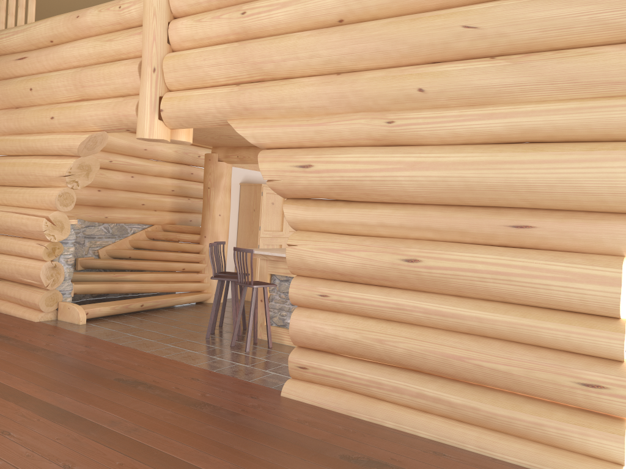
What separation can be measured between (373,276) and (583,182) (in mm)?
1877

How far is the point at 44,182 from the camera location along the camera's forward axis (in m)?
8.09

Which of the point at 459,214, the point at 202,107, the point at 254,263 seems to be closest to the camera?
the point at 459,214

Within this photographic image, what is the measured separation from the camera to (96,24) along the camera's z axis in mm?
7325

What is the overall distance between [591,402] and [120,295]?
884cm

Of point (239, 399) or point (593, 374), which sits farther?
point (239, 399)

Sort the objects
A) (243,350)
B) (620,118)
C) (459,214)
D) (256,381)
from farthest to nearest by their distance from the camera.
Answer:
(243,350) → (256,381) → (459,214) → (620,118)

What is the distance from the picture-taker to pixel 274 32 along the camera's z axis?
5.77m

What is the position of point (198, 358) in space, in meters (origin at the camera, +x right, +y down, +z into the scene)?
(-1.37, 1.48, 6.47)

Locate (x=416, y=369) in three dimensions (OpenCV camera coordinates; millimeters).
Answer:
(900, 1183, 4737)

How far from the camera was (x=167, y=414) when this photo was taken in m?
4.64

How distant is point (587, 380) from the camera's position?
3893 millimetres

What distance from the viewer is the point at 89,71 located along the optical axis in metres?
7.27

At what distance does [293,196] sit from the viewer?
216 inches

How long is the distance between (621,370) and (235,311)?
16.3 ft

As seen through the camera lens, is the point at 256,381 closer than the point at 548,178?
No

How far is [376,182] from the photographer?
4.83 meters

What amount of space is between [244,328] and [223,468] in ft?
15.1

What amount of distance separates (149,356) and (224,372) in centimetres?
104

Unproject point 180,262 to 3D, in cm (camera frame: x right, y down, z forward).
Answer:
(-254, 55, 1041)

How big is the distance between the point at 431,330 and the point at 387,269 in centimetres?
64

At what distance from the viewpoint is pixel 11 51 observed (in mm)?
8692

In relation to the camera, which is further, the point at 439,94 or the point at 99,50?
the point at 99,50
